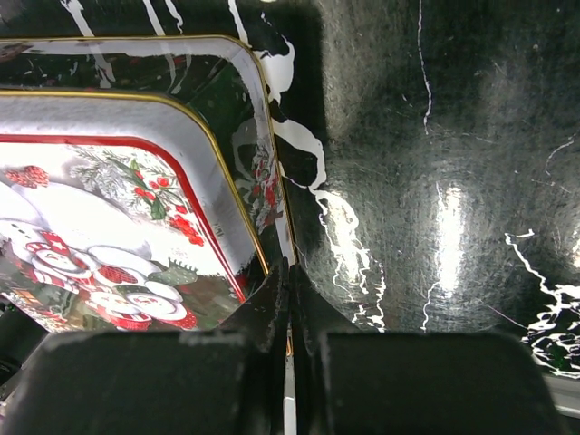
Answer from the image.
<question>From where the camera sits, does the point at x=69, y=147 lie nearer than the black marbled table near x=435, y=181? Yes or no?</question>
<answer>yes</answer>
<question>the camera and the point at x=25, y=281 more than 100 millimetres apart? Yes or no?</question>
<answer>yes</answer>
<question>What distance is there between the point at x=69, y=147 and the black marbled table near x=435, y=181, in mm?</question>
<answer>I get 128 millimetres.</answer>
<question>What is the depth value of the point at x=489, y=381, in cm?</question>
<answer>Close to 3.1 centimetres.</answer>
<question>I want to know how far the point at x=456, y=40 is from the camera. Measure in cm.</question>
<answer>Its depth is about 10.3 centimetres.</answer>
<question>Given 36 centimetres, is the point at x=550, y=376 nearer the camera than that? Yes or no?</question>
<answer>yes</answer>
